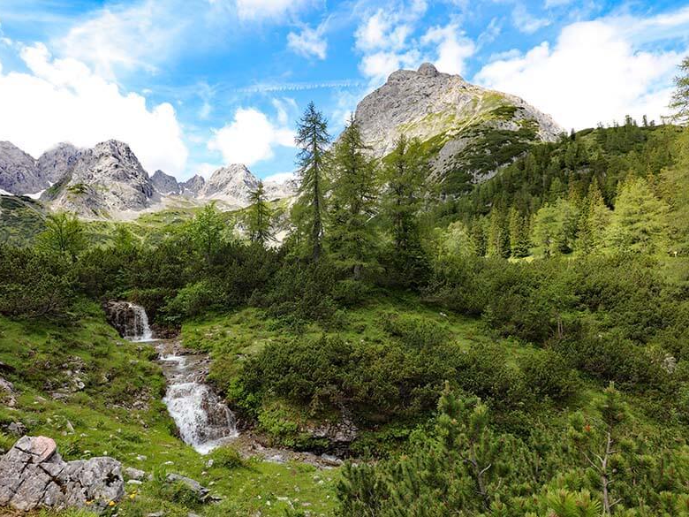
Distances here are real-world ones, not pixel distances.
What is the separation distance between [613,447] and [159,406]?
15.0 m

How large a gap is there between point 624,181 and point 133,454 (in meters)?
72.9

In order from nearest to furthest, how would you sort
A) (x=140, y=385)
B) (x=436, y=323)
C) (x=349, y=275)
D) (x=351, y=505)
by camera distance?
(x=351, y=505) → (x=140, y=385) → (x=436, y=323) → (x=349, y=275)

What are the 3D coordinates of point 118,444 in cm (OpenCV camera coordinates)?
(-626, 518, 987)

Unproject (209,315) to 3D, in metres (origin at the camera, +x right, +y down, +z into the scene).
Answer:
(-8.70, 3.66, 22.81)

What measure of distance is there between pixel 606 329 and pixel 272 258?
2347 centimetres

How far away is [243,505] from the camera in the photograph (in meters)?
8.05

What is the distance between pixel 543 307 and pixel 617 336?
4078mm

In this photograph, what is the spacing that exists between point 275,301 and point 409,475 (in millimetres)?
17898

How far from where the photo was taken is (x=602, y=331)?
774 inches

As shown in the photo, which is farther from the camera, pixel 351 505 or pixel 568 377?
pixel 568 377

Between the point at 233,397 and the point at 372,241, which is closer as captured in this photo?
the point at 233,397

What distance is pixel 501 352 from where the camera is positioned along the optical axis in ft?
54.2

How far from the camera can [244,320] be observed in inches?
842

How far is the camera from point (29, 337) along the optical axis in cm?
1473

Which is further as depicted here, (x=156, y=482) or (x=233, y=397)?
(x=233, y=397)

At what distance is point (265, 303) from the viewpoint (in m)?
22.9

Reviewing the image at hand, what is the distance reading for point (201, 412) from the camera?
46.9ft

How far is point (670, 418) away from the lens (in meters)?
12.3

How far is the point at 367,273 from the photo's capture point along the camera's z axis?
2600 cm

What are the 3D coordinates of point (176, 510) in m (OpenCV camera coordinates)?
(-3.10, 4.66, 6.53)

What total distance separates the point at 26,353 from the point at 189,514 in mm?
11319

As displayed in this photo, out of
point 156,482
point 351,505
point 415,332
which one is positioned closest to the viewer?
point 351,505
